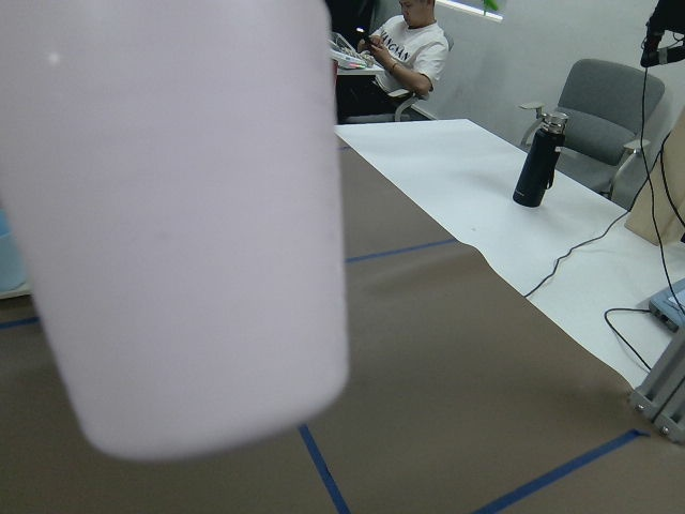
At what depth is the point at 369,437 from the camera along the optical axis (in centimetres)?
50.9

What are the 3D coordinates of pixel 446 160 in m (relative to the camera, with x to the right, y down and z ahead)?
(0.298, -0.276, 1.431)

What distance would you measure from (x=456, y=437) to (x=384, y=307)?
0.691 feet

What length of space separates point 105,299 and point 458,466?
0.451 metres

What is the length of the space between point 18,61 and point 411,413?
0.501 metres

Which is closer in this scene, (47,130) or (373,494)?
(47,130)

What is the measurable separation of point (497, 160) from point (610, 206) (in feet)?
1.109

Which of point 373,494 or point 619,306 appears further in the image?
point 619,306

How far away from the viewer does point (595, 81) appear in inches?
95.16

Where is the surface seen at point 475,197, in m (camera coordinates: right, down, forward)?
(0.334, -0.147, 1.254)

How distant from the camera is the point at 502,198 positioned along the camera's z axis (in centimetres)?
126.9

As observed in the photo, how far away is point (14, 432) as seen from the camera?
1.518ft

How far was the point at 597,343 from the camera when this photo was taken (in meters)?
0.843

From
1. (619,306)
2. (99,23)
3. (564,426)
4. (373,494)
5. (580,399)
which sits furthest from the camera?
(619,306)

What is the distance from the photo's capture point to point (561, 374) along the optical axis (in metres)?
0.619

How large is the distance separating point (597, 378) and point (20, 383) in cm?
66.1

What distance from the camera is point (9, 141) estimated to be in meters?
0.120

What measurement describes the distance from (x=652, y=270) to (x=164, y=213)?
1180 mm

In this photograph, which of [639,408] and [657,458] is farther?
[639,408]

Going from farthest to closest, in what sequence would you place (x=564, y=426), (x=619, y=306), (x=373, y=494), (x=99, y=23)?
(x=619, y=306)
(x=564, y=426)
(x=373, y=494)
(x=99, y=23)

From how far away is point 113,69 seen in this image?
115 millimetres

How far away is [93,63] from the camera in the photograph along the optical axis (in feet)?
0.374

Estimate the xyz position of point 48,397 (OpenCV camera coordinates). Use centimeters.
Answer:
(-29.8, 14.4, 49.8)
